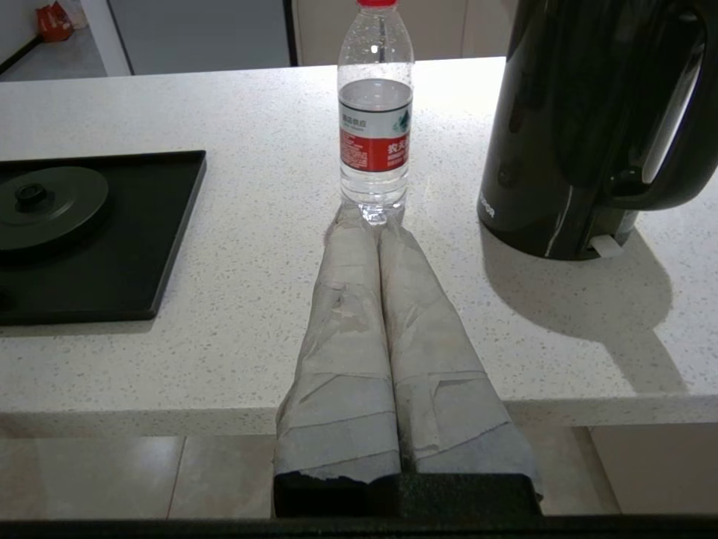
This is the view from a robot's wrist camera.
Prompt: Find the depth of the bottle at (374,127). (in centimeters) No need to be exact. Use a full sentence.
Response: The bottle at (374,127) has a depth from the camera of 39 cm.

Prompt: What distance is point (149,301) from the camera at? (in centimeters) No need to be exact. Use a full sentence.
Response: Point (149,301) lies at roughly 38 cm from the camera.

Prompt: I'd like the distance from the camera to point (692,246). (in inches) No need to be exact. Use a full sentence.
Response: The depth of point (692,246) is 17 in.

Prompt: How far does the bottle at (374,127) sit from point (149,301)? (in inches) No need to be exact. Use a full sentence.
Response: Between point (149,301) and the bottle at (374,127), the distance is 9 in.

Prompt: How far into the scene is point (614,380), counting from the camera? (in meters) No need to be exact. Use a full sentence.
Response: The estimated depth of point (614,380) from the camera is 0.34 m.

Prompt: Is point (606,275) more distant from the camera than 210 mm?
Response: Yes.

